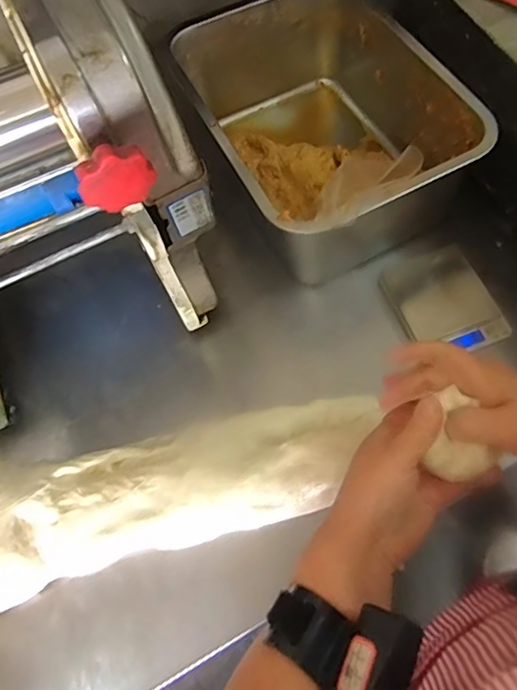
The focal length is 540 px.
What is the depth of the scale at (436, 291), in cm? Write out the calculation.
Edge pixels: (410, 254), (470, 350)
Actual span ≈ 12.6 cm
Apparent span = √((470 - 410)² + (350 - 254)²) = 113 px
Distance from the camera = focal length · actual span / apparent span = 540 · 12.6 / 113 = 60.2 cm
